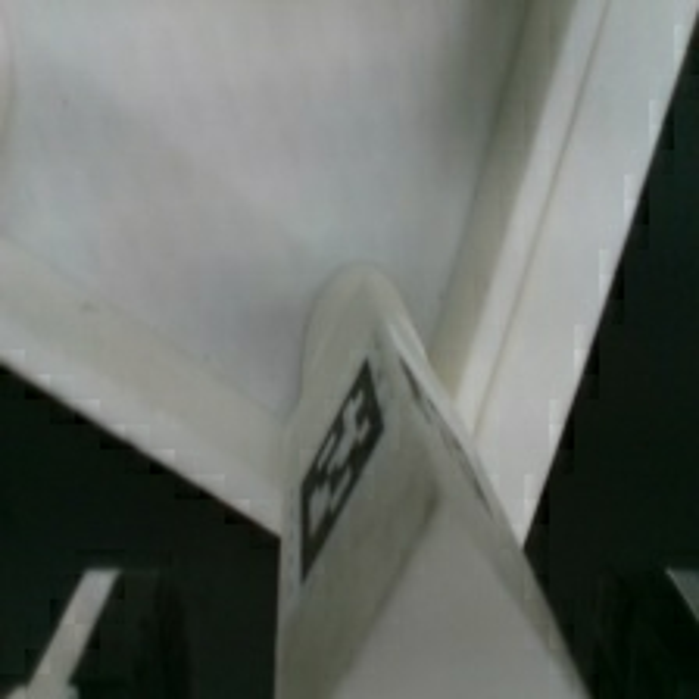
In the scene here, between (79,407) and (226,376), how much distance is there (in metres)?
0.039

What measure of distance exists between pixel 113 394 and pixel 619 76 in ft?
0.409

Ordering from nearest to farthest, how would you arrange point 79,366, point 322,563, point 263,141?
point 322,563
point 79,366
point 263,141

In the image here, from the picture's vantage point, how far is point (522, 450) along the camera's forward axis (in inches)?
5.06

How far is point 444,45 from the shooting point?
135 mm

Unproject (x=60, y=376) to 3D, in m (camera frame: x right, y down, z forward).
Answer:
(-0.067, 0.004, 0.113)

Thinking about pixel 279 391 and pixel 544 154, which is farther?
pixel 279 391

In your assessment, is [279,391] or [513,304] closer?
[513,304]

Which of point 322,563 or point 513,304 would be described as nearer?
point 322,563

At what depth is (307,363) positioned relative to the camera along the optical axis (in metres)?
0.138

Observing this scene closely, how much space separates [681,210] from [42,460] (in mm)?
196

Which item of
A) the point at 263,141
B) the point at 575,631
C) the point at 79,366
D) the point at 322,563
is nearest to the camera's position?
the point at 322,563

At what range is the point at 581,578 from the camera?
0.170 m

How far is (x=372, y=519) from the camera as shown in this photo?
6.8cm

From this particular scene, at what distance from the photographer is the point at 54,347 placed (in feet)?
0.371

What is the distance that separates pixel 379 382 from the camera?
0.086m

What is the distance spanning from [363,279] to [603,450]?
0.088 meters

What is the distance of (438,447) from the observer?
0.069 metres

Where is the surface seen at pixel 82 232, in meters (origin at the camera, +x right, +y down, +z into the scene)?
(-0.073, -0.017, 0.133)

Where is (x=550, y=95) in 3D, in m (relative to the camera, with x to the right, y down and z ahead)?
(0.045, -0.032, 0.114)

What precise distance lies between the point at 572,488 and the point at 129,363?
13.7 centimetres

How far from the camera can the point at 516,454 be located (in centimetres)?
12.9
